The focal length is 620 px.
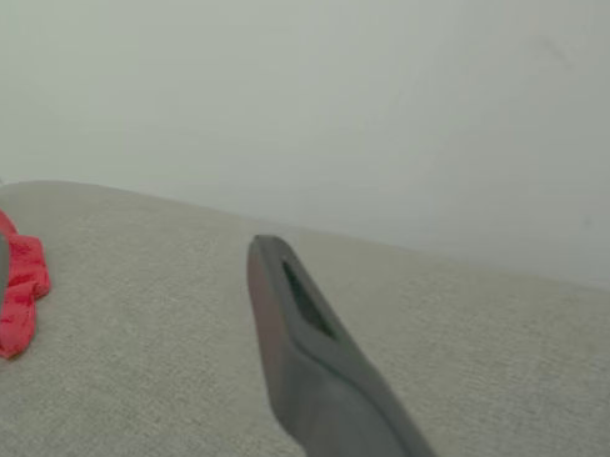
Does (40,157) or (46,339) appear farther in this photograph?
(40,157)

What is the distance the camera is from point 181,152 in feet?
2.654

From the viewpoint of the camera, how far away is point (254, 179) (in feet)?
2.529

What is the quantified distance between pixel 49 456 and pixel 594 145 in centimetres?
51.5

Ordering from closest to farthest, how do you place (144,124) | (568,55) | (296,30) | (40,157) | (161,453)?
(161,453) → (568,55) → (296,30) → (144,124) → (40,157)

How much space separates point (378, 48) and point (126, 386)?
1.512ft

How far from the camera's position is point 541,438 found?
0.842 feet

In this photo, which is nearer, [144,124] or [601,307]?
[601,307]

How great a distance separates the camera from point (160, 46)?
749mm

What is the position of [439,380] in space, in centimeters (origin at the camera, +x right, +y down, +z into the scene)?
(5.4, 6.4, 28.5)

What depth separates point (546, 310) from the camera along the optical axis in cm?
34.2

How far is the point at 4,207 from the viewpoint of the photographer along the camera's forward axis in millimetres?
482

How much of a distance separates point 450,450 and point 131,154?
70.1 centimetres

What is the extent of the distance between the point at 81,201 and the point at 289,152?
0.296 metres

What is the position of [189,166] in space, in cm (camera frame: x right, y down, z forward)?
(-15.4, -8.4, 81.2)

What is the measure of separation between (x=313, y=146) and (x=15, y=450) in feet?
1.714

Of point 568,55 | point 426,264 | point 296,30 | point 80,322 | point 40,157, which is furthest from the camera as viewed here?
point 40,157

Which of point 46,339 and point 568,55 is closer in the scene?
point 46,339

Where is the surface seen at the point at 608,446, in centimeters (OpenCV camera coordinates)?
(10.6, 7.9, 25.6)

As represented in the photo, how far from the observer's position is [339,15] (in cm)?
63.4

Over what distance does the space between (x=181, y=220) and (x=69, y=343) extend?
166 millimetres

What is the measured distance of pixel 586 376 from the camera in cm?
29.4

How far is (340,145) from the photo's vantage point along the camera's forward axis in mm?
697
